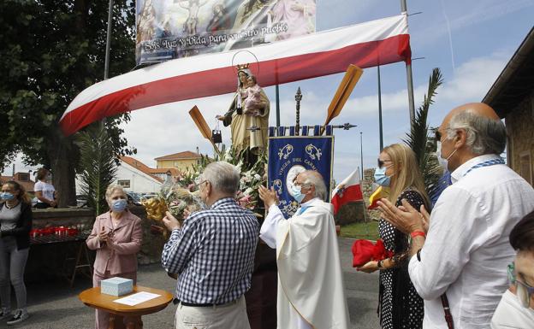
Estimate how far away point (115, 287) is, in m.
3.339
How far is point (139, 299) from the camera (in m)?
3.211
